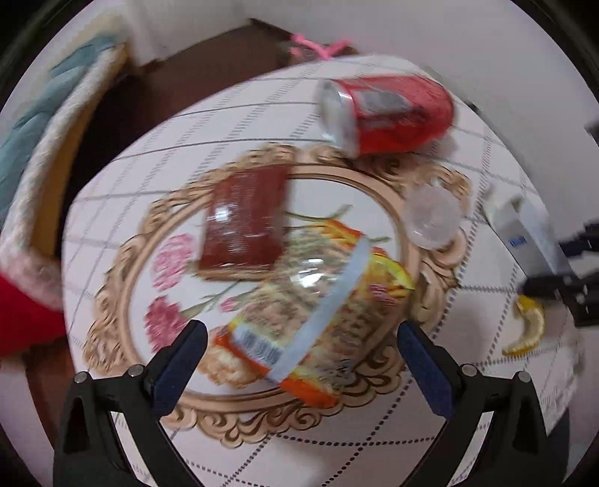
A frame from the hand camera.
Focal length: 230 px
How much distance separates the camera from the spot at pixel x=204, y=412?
5.0 in
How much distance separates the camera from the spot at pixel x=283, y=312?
4.7 in
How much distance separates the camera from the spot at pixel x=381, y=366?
5.1 in
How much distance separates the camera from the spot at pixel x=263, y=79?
8.9 in
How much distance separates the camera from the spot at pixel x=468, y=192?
6.3 in
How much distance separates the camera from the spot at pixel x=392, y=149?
5.8 in
